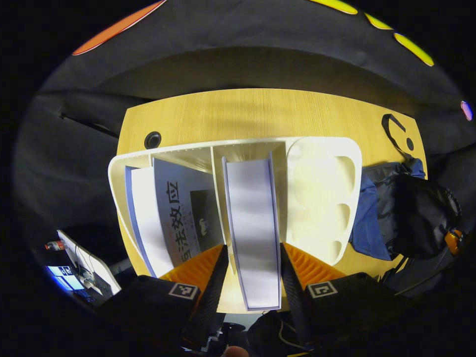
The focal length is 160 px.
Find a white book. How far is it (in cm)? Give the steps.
Location: (250, 190)
Endpoints: (230, 235), (278, 230)
Size in pixels = sqrt((278 - 230)**2 + (235 - 230)**2) = 48 px
Actual size ~ 3.7 cm
Depth = focal length * actual size / size in pixels = 160 * 3.7 / 48 = 12.3 cm
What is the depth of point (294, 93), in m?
0.36
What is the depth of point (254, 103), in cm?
35.9
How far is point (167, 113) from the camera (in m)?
0.35
